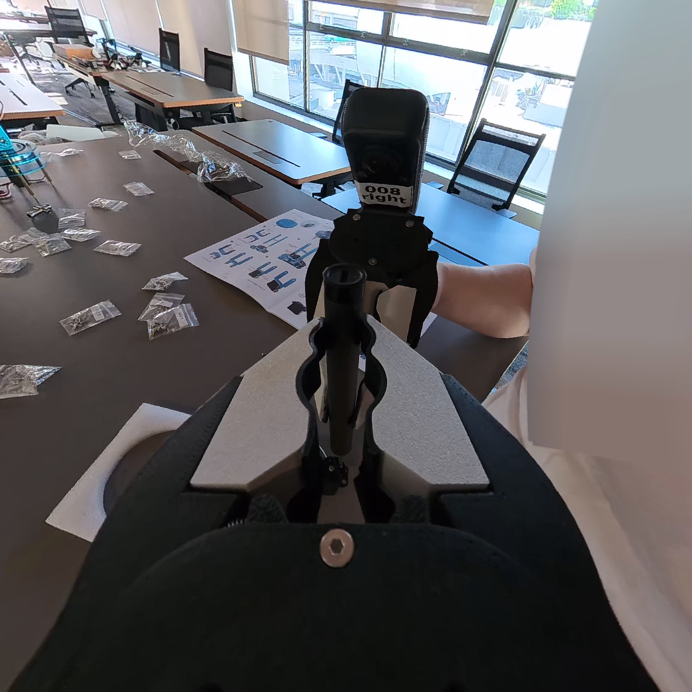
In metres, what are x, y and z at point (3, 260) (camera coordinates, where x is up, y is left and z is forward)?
(0.134, 0.539, 0.456)

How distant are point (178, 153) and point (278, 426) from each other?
104.4 cm

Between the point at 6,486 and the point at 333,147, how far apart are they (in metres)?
2.59

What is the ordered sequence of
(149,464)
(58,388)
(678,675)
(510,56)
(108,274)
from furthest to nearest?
(510,56)
(108,274)
(58,388)
(678,675)
(149,464)

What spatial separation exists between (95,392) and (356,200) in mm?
1655

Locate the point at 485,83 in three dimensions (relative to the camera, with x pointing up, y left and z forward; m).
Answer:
(2.383, -1.268, 2.635)

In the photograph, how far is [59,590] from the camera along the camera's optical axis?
221mm

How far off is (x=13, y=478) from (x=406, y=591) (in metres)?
0.39

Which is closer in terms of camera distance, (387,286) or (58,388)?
(387,286)

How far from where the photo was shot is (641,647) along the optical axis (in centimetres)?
16.2

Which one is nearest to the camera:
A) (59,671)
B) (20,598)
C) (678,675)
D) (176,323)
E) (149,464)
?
(59,671)

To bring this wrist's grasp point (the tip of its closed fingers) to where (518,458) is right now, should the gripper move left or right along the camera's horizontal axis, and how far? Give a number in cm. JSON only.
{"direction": "right", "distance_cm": 4.2}

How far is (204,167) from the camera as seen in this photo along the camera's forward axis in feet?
2.42

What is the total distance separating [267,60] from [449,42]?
2.75 meters

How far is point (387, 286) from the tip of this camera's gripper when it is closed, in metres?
0.08

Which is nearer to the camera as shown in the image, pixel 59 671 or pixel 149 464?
pixel 59 671

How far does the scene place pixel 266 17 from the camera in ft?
11.98

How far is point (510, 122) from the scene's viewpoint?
2704 millimetres

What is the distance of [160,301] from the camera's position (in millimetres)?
432

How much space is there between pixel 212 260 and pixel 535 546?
56.6cm

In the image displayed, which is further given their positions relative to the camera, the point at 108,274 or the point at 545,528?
the point at 108,274

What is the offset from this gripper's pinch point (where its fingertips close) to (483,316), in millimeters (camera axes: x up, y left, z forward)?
(24, -180, 225)

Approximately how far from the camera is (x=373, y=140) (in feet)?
0.49

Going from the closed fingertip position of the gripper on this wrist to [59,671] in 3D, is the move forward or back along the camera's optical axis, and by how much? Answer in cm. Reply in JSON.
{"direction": "back", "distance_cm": 11.2}

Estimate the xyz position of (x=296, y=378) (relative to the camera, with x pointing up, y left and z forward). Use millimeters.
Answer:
(-10, 16, 94)

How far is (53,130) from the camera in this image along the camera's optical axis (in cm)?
147.6

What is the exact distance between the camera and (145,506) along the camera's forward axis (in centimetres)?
6.0
